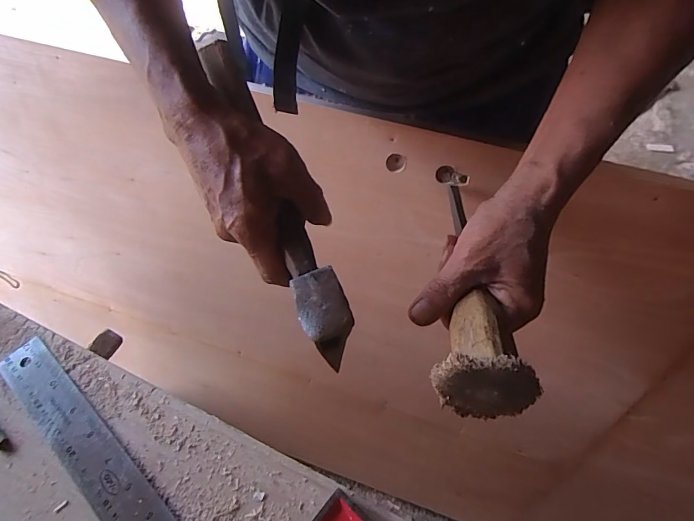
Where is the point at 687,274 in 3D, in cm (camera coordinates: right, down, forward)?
(36.0, 1.5, 46.6)

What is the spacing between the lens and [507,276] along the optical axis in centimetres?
30.0

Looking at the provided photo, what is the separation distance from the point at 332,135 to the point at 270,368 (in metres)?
0.44

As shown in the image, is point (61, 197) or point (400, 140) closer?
point (400, 140)

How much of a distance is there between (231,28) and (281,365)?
1.719ft

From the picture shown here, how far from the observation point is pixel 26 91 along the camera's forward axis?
1.780 feet

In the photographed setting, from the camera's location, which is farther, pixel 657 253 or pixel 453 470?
pixel 453 470

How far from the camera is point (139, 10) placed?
0.842 feet

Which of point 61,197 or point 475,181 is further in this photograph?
point 61,197

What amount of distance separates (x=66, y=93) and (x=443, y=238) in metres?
0.54

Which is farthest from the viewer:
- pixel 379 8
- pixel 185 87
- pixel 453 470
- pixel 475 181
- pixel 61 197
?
pixel 453 470

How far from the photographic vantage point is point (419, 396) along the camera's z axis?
675 millimetres

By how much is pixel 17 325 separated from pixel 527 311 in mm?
413

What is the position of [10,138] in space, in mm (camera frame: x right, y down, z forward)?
(-524, -190, 594)

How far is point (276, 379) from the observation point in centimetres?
74.4

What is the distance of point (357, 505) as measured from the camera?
0.28 metres

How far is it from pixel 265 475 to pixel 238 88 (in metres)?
0.30

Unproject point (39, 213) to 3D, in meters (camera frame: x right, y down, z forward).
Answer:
(-0.529, -0.081, 0.661)

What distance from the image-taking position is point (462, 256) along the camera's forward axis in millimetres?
304

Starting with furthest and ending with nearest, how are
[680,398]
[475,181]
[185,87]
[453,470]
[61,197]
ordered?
[453,470] > [61,197] > [680,398] > [475,181] > [185,87]

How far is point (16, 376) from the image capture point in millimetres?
307

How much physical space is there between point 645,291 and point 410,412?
1.258 ft

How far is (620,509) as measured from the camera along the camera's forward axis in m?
0.68
